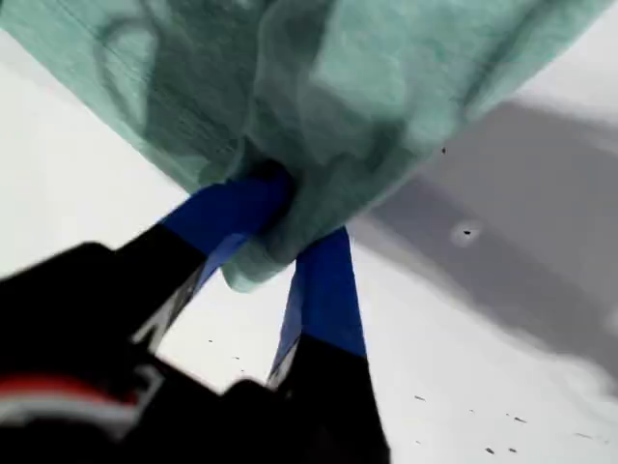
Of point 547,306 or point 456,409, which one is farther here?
point 456,409

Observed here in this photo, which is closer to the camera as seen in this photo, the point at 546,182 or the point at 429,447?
the point at 546,182

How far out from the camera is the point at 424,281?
136 mm

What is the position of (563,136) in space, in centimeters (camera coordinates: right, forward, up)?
(5.2, 9.7, 1.9)

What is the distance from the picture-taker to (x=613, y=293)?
0.118 metres

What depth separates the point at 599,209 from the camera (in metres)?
0.105

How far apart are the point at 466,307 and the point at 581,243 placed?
0.122 feet

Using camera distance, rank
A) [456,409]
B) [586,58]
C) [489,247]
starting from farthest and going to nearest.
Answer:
[456,409] → [489,247] → [586,58]

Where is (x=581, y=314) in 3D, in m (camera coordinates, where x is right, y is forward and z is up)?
(0.073, 0.126, -0.022)

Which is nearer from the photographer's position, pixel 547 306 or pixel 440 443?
pixel 547 306

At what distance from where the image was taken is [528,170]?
0.104 metres

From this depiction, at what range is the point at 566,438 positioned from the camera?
16.4 cm

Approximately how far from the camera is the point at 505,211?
0.112 metres

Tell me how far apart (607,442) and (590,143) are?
0.380 ft

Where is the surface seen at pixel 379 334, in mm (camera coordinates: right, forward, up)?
(25, 160, -35)

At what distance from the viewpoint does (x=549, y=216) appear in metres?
0.109

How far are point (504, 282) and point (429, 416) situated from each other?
0.263ft

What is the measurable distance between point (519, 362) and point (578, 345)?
18 millimetres

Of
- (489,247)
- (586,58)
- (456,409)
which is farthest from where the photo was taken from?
(456,409)

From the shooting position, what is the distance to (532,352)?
142mm

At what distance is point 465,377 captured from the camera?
16.0 cm

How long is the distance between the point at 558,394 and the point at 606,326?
36 millimetres
